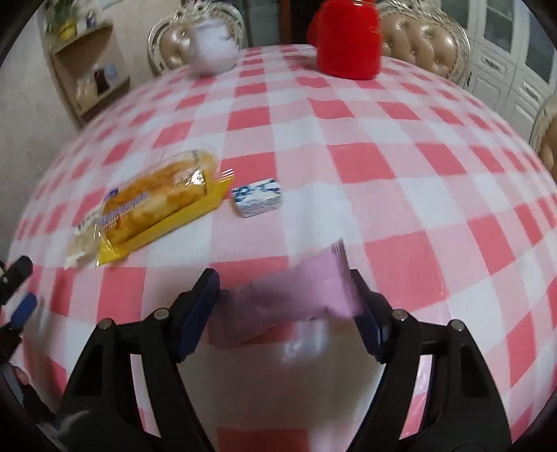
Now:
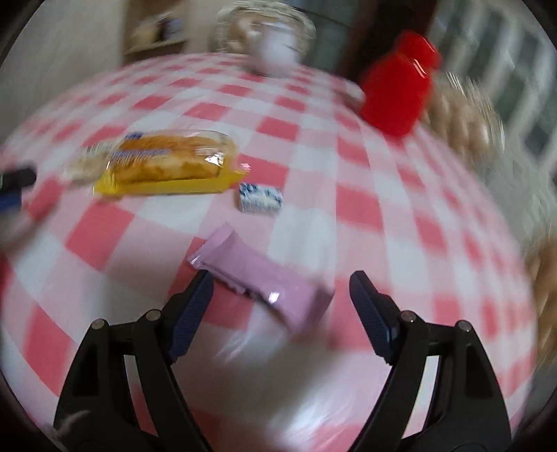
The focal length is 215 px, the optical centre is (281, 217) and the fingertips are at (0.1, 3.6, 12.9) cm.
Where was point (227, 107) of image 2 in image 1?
[190, 122]
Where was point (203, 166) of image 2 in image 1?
[187, 192]
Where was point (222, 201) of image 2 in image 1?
[223, 215]
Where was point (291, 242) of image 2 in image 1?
[306, 226]
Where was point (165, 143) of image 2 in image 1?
[142, 186]
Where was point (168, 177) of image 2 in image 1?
[159, 218]
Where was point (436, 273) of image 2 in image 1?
[461, 197]
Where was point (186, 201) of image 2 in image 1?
[188, 232]
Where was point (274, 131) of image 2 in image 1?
[244, 123]
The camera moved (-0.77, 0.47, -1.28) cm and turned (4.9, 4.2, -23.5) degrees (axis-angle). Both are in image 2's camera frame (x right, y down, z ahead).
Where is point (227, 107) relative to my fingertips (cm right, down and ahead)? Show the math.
In image 1: (190, 122)
Lens distortion: too large to triangulate
Estimated depth: about 28.3 cm
Right of the camera: about -8.0 cm
Down from the camera: about -16.3 cm
From the fingertips = (right, down, depth) - fingertips = (-8.0, -16.3, 28.3) - (0.1, 3.6, 12.9) = (-8.1, -19.9, 15.4) cm
Between the fingers? no
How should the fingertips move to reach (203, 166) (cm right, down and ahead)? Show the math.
In image 1: (187, 192)
Lens distortion: small
With the camera's turn undone = (187, 192) rotated by (-4.9, -4.2, 23.5) degrees = (184, 170)
Shift in x = 184 - 203 = -19 px
Pixels from centre = 184 - 281 = -97 px
Depth = (focal length * move right - pixels from centre * move ahead) / shift = (215 * (-0.77) - (-97) * (-1.28)) / (-19) = (-165.55 - 124.16) / (-19) = -289.71 / (-19) = 15.2 cm
Right of the camera: about -5.9 cm
Down from the camera: about -3.8 cm
From the fingertips = (right, down, depth) - fingertips = (-5.9, -3.8, 15.2) - (0.1, 3.6, 12.9) = (-6.0, -7.4, 2.3) cm
Between the fingers? no
